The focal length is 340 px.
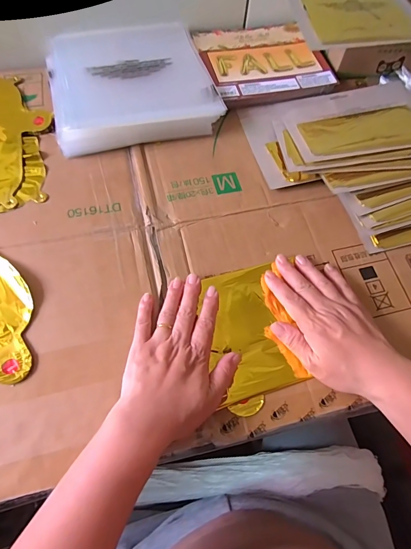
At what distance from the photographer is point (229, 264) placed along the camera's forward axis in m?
0.404

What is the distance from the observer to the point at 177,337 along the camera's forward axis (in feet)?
1.116

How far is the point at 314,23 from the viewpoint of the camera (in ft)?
1.622

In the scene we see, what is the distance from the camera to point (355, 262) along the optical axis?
1.356ft

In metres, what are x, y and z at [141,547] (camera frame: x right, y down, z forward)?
(-0.073, 0.312, 0.394)

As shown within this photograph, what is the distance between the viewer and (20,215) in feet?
1.374

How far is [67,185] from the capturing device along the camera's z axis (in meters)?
0.441

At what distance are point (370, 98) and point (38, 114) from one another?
476 mm

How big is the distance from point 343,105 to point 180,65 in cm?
24.7

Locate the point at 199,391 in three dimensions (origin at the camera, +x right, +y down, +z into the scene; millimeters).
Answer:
(-5, 106, 311)

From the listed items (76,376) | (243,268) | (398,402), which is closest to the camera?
(398,402)

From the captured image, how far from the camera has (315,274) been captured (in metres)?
0.386

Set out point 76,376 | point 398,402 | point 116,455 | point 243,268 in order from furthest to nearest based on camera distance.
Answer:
point 243,268
point 76,376
point 398,402
point 116,455

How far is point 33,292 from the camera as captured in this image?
367 millimetres

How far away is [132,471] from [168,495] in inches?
10.35

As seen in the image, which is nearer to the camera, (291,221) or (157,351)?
(157,351)

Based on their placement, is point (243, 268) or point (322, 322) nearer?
point (322, 322)

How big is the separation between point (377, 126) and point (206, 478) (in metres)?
0.532

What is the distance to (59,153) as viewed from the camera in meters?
0.464

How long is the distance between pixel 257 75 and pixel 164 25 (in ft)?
0.590

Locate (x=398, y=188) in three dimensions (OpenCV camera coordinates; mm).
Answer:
(241, -108, 430)

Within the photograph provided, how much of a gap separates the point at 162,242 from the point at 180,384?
0.566 feet
